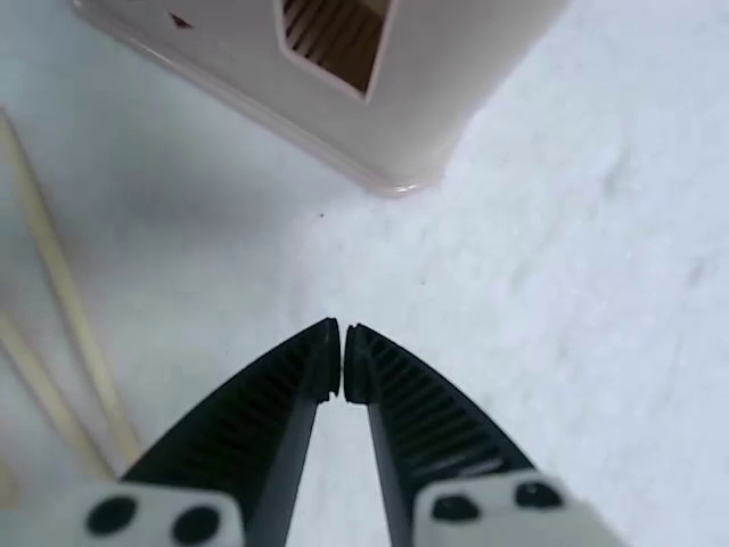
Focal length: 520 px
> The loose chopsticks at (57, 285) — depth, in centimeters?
approx. 16.9 centimeters
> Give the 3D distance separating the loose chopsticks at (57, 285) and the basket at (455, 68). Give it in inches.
approx. 5.6 inches
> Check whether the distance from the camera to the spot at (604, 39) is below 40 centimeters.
yes
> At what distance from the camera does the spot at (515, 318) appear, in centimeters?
approx. 18.5 centimeters
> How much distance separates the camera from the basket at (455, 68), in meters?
approx. 0.099 meters
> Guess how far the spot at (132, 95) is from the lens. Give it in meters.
approx. 0.178 meters
